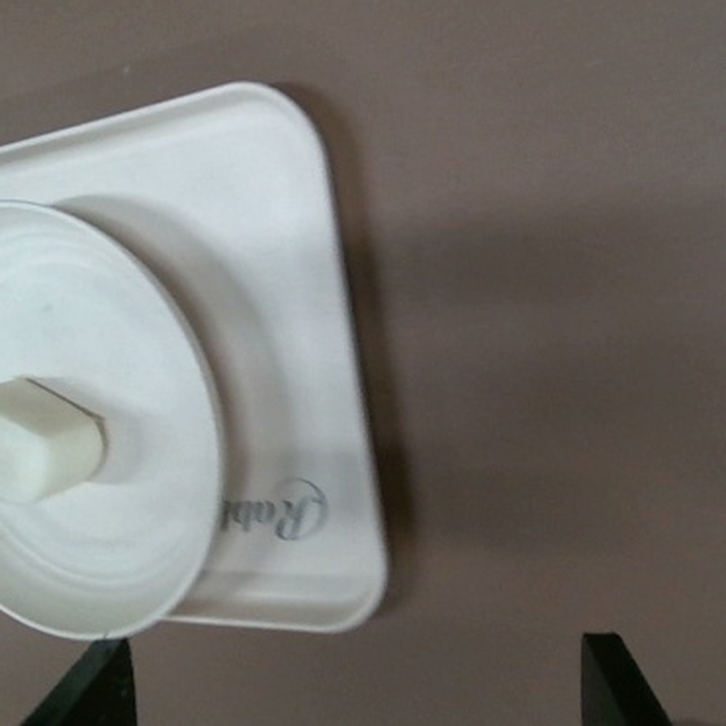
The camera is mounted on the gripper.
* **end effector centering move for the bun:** 15 centimeters left and 1 centimeter up
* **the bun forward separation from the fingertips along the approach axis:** 16 centimeters
